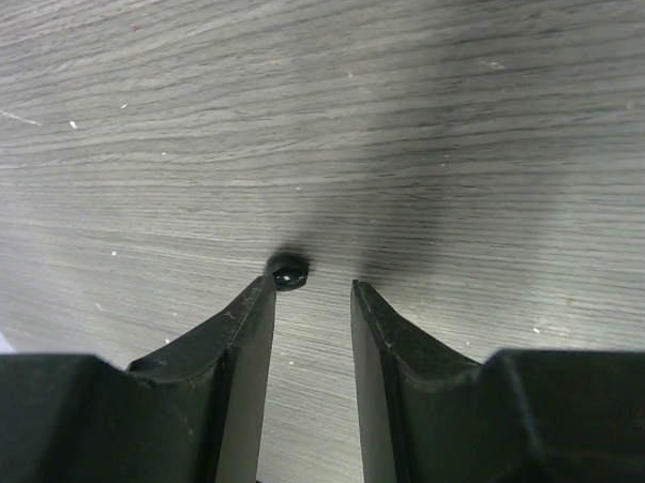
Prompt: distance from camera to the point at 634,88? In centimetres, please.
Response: Its depth is about 8.6 cm.

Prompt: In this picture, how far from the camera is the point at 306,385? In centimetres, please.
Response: 21.0 cm or so.

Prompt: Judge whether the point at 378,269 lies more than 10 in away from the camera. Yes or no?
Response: no

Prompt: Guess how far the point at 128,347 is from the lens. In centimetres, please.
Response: Looks like 28.6 cm.

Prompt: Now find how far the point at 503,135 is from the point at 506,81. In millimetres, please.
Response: roughly 13 mm

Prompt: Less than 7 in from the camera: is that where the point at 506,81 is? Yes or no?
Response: yes

